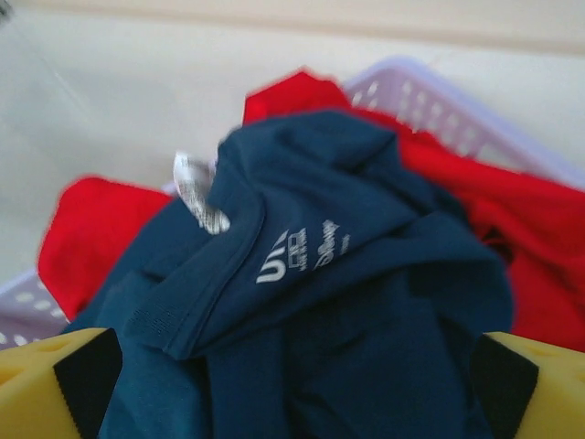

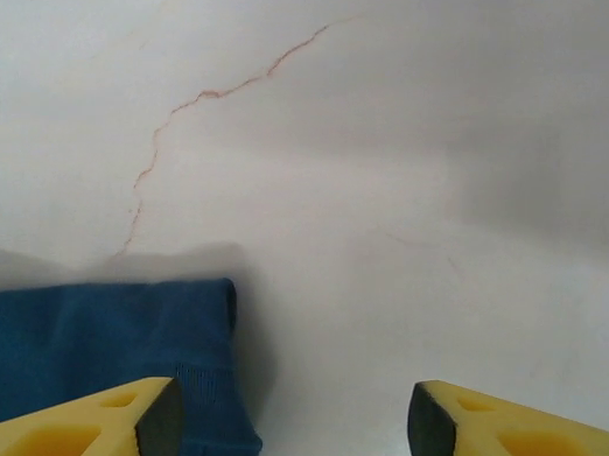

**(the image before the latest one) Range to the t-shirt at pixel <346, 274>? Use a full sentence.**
The image puts the t-shirt at pixel <346, 274> at a depth of 14.6 centimeters.

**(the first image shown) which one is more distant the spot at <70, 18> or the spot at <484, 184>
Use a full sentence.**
Checking the spot at <70, 18> against the spot at <484, 184>, the farther from the camera turns out to be the spot at <70, 18>.

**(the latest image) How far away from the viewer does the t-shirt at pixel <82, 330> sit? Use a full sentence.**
The distance between the lens and the t-shirt at pixel <82, 330> is 17.3 centimeters.

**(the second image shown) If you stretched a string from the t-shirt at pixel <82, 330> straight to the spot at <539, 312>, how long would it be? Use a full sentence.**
As the crow flies, the t-shirt at pixel <82, 330> to the spot at <539, 312> is 15.8 centimeters.

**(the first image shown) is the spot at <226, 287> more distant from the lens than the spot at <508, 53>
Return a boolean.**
False

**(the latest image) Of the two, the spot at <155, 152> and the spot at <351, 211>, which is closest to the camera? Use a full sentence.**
When the spot at <155, 152> and the spot at <351, 211> are compared by distance to the camera, the closer is the spot at <351, 211>.

